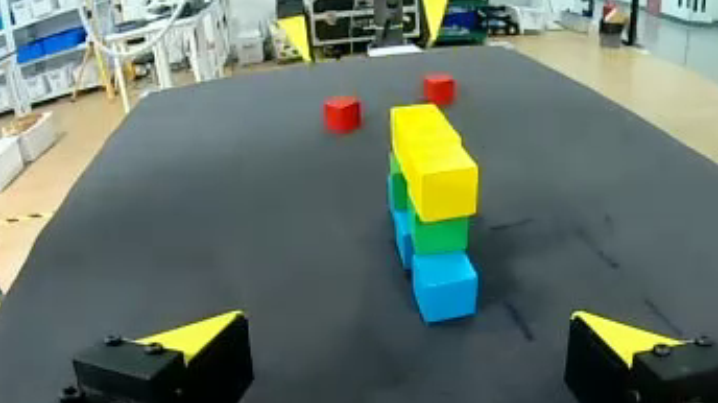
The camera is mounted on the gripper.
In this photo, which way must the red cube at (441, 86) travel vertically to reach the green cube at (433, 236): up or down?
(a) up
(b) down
b
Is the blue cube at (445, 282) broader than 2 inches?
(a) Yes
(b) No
b
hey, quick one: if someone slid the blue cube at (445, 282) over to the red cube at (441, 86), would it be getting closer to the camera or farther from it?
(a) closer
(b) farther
b
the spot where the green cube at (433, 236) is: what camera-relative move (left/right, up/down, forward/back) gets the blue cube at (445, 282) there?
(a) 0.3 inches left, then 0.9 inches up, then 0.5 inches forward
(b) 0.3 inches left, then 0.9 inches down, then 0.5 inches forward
a
